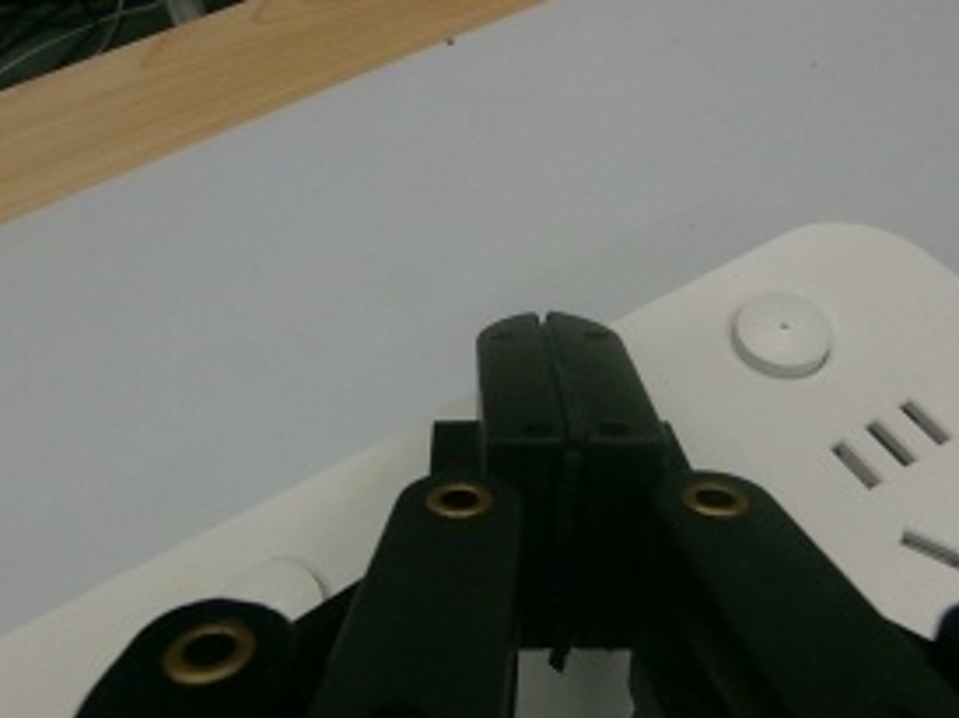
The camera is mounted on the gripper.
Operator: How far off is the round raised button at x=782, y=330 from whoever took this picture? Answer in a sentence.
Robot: In camera coordinates, the round raised button at x=782, y=330 has a depth of 4.6 in.
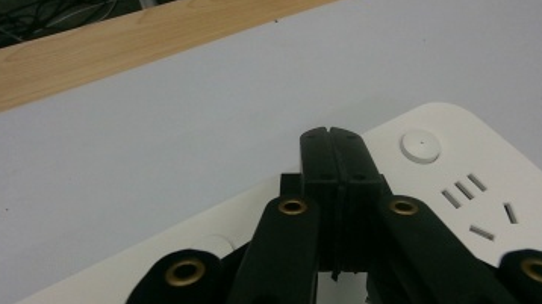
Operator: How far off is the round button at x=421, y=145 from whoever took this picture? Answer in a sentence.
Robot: In camera coordinates, the round button at x=421, y=145 has a depth of 4.9 in.
